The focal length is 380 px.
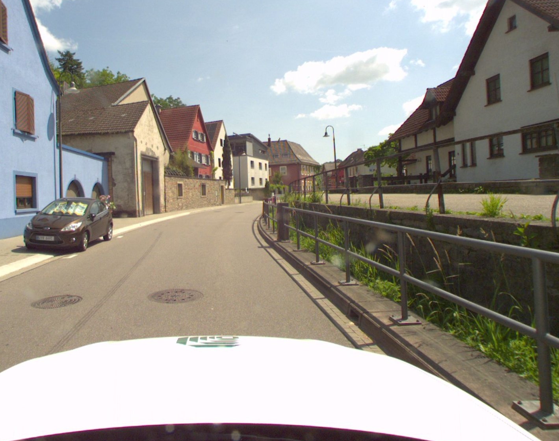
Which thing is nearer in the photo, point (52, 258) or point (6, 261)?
point (6, 261)

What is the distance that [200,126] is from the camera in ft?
143

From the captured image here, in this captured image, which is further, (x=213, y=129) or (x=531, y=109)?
(x=213, y=129)

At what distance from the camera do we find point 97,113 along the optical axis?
982 inches

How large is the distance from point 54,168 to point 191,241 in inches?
325

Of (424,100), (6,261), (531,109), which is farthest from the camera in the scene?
(424,100)

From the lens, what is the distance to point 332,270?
7.15 metres

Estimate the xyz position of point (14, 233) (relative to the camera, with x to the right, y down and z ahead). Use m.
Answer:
(-9.42, 0.50, 12.09)

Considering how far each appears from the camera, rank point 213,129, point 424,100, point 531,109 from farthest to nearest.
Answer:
point 213,129 → point 424,100 → point 531,109

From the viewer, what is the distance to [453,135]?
24554 millimetres

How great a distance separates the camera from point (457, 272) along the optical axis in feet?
18.6

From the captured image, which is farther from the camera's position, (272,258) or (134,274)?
(272,258)

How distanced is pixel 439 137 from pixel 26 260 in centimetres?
2446

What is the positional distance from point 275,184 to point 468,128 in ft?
171

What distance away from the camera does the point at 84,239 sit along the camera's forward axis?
974cm

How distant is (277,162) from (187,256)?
7159 centimetres

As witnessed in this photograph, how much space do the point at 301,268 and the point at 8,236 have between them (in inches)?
413

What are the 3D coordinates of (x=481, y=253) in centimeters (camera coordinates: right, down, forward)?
(236, 37, 528)

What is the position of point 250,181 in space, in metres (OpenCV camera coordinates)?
(-5.31, -6.57, 65.06)

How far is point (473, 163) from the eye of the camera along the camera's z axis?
2245 centimetres

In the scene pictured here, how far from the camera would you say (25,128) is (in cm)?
1238

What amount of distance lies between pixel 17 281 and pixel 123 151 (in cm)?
1827

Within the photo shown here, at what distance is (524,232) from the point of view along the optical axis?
14.9 ft
